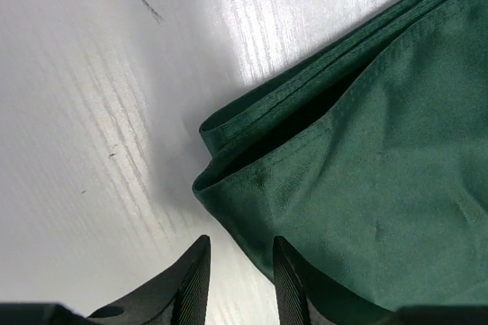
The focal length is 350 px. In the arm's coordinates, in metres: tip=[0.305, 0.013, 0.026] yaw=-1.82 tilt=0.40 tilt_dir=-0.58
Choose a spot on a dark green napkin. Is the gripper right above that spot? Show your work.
Dark green napkin: at (384, 155)
Where the gripper would land: (238, 238)
Error right in the picture ≈ 0.065 m
Error up in the picture ≈ 0.032 m
Picture right, in the arm's axes = (cos(yaw), sin(yaw)) = (cos(-1.82), sin(-1.82)) = (-0.247, -0.969)
Picture up, in the arm's axes = (-sin(yaw), cos(yaw)) = (0.969, -0.247)
Move = error right · picture right + error up · picture up = 0.065 · (-0.247, -0.969) + 0.032 · (0.969, -0.247) = (0.015, -0.071) m
New position = tip + move = (0.305, 0.013) + (0.015, -0.071) = (0.320, -0.058) m
Distance to move = √(0.015² + (-0.071)²) = 0.073 m
Lined up (within 0.02 m)? 0.073 ≥ 0.02, so no
